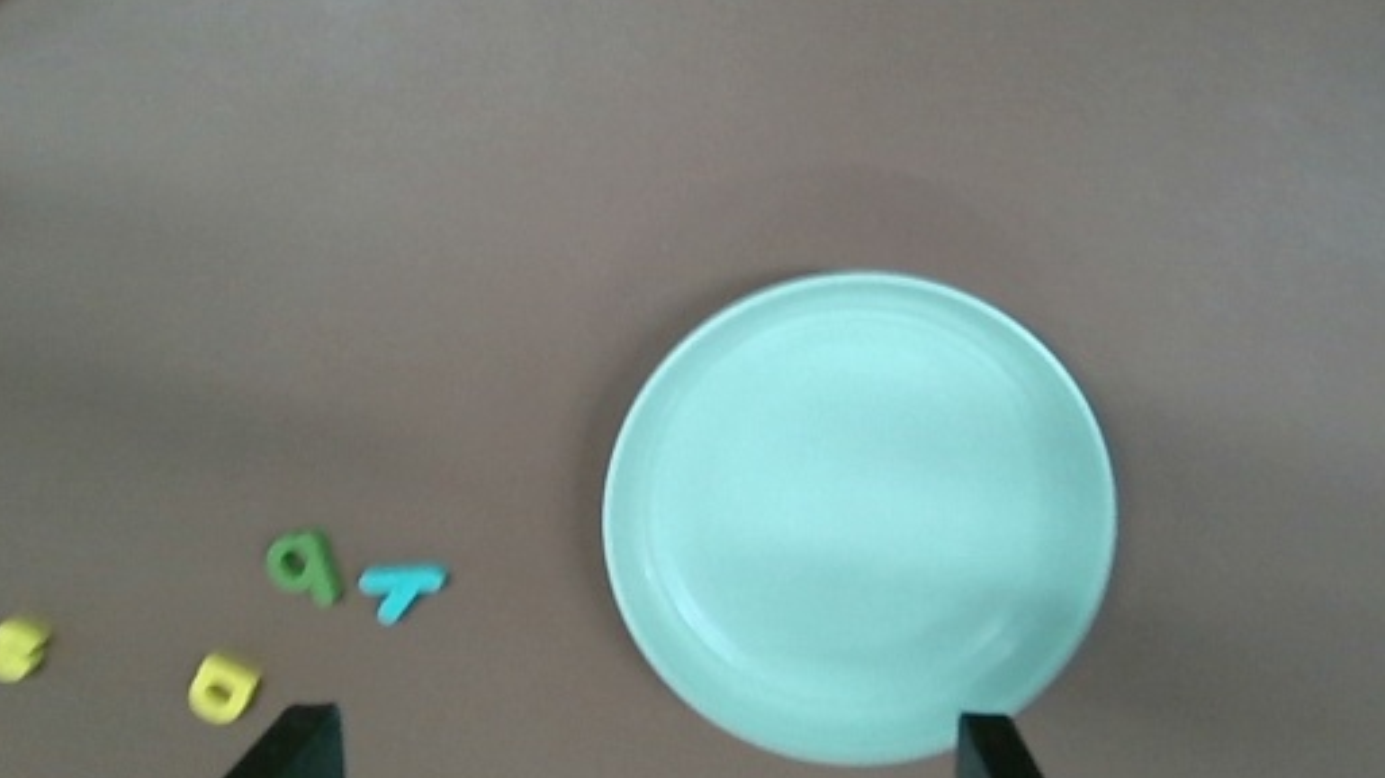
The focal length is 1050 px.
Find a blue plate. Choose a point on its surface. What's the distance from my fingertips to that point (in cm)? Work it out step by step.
Where the fingertips would meet: pixel (658, 736), depth ≈ 16.4 cm
Blue plate: pixel (862, 511), depth ≈ 42.3 cm
Forward = object depth - fingertip depth = 42.3 - 16.4 = 25.9 cm
Right of the fingertips ≈ 6.5 cm
Down from the fingertips ≈ 0.4 cm
Distance = √(forward² + right² + down²) = √(25.9² + 6.5² + 0.4²) = 26.7 cm
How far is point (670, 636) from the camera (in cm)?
42.2
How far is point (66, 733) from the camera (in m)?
0.46
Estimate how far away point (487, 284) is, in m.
0.42
